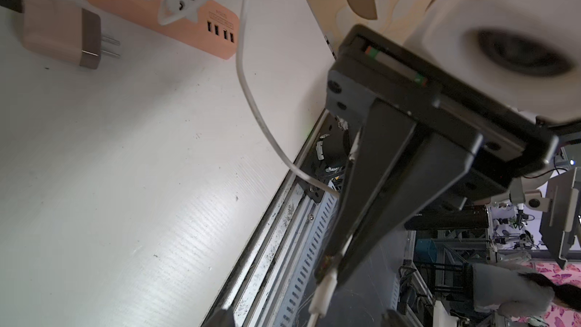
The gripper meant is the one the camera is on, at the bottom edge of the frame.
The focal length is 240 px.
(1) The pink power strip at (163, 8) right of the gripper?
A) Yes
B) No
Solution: B) No
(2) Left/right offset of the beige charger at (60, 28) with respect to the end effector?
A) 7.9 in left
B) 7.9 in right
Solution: A) 7.9 in left
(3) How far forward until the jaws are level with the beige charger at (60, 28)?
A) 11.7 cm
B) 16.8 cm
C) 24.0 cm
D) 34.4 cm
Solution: B) 16.8 cm
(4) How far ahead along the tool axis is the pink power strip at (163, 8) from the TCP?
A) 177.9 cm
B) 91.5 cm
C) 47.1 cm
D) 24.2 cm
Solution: D) 24.2 cm
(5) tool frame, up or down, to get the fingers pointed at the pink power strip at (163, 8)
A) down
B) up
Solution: B) up
